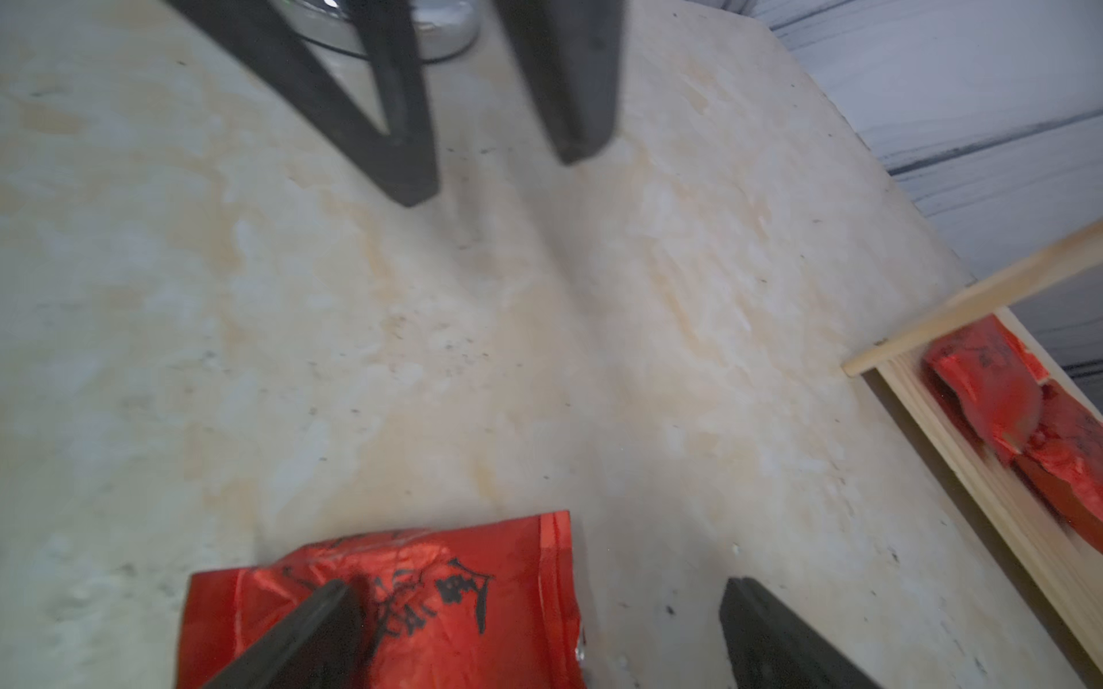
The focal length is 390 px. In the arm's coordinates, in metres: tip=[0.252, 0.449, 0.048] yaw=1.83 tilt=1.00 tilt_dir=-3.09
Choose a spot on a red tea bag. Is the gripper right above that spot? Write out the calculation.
Red tea bag: at (454, 592)
Where the gripper would land: (534, 587)
Offset right in the image: about -0.021 m
Offset up in the image: about -0.002 m
Image right, in the arm's axes = (cos(yaw), sin(yaw)) = (cos(1.83), sin(1.83)) = (-0.256, 0.967)
Image up, in the arm's axes = (-sin(yaw), cos(yaw)) = (-0.967, -0.256)
Move = offset right * image right + offset up * image up = -0.021 * (-0.256, 0.967) + (-0.002) * (-0.967, -0.256) = (0.007, -0.020) m
New position = tip + move = (0.252, 0.449) + (0.007, -0.020) = (0.259, 0.429) m
Length of the move = sqrt(0.007^2 + (-0.020)^2) = 0.021 m
Lined up (within 0.02 m)? 0.021 >= 0.02, so no
